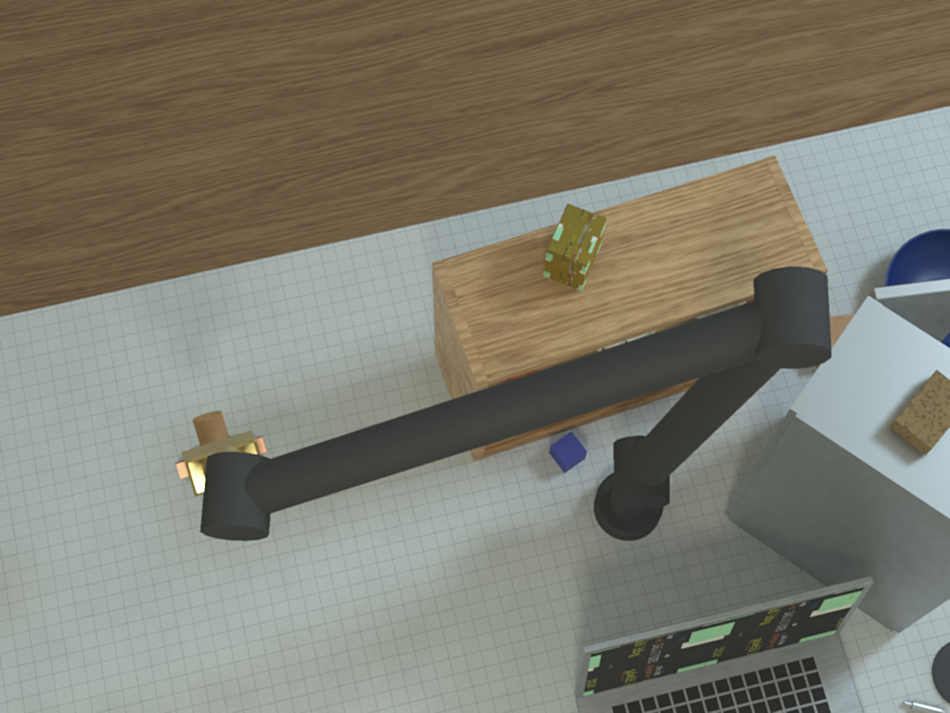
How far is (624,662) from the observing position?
1.87 meters

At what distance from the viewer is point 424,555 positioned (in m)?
2.05

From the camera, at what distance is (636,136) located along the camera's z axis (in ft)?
10.80

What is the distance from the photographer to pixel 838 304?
7.142 feet

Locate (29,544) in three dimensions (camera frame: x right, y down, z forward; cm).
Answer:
(-57.4, 24.2, 204.9)

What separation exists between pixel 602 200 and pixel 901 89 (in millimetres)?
1365

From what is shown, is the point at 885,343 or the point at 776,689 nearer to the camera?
the point at 885,343

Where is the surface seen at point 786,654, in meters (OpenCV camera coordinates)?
(0.392, 0.374, 2.001)

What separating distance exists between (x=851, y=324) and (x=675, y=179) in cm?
59.6

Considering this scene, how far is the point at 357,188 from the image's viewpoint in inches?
127.71

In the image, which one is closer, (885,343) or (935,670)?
(885,343)

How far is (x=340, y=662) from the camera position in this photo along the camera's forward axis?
2.00 meters

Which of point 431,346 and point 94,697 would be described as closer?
point 94,697

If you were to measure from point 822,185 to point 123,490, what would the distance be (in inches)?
41.23

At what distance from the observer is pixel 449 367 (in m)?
2.02

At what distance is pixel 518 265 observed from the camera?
1.85 metres

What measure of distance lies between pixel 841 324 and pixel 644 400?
0.28 metres
